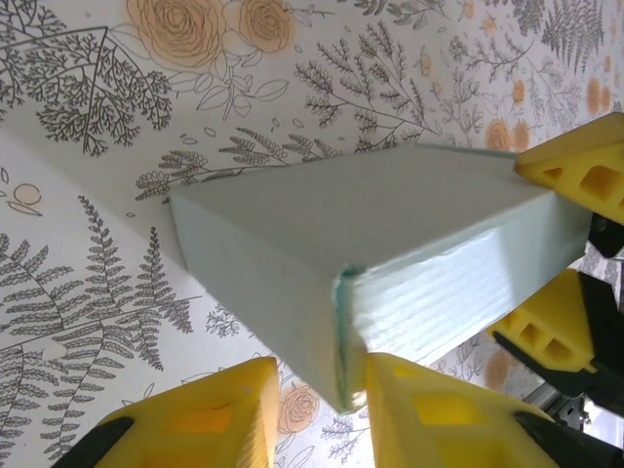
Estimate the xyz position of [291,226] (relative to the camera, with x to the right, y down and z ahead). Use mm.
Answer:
(-7, -2, 115)

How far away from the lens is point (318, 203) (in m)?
0.135

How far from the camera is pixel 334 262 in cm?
9.1

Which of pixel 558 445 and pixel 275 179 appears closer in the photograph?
pixel 558 445

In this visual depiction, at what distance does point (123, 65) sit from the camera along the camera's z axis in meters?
0.145

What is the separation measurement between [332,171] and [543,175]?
3.42 inches

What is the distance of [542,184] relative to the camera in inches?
5.49

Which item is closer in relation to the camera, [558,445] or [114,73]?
[558,445]

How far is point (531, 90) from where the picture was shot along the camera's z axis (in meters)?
0.342

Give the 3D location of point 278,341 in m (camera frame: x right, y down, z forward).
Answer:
(-0.011, 0.033, 0.115)

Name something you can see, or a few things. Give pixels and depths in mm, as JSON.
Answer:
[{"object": "paper box", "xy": [341, 245], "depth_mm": 100}]

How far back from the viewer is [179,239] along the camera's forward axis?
16.3 centimetres

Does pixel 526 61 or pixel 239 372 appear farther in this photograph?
pixel 526 61

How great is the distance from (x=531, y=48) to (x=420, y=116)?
0.174 m

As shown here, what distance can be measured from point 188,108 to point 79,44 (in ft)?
0.141

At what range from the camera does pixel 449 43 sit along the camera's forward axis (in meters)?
0.265

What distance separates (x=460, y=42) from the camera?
0.892ft

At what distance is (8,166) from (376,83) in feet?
0.605
